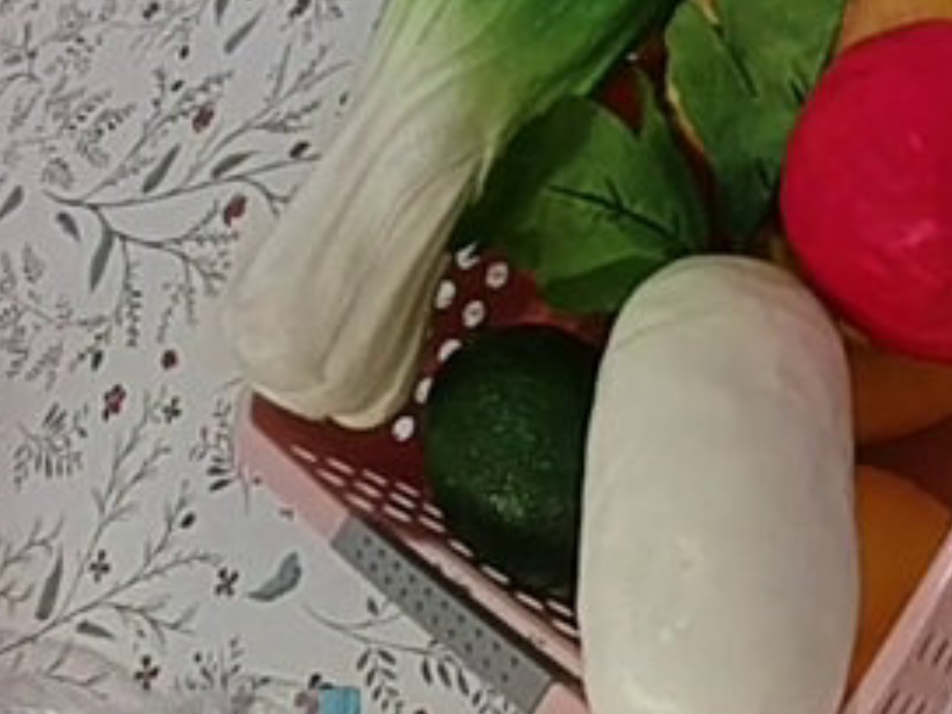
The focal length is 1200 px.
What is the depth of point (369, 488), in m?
0.348
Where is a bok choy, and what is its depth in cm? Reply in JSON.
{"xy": [467, 33], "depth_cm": 29.6}
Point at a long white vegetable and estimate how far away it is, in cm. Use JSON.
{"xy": [719, 540], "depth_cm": 21.1}
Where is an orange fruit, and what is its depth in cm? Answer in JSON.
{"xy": [901, 530], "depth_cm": 24.5}
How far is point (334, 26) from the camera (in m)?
0.554
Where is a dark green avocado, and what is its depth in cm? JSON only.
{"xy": [516, 446], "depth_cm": 31.4}
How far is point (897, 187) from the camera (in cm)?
23.5
